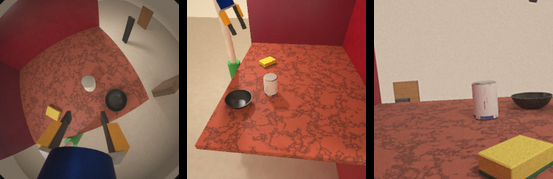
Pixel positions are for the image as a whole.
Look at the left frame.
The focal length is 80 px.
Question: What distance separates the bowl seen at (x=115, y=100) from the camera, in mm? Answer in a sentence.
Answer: The camera is 455 millimeters from the bowl seen at (x=115, y=100).

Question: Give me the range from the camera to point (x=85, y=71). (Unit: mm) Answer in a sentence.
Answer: The camera is 516 millimeters from point (x=85, y=71).

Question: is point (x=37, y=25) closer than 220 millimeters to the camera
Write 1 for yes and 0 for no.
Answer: 0

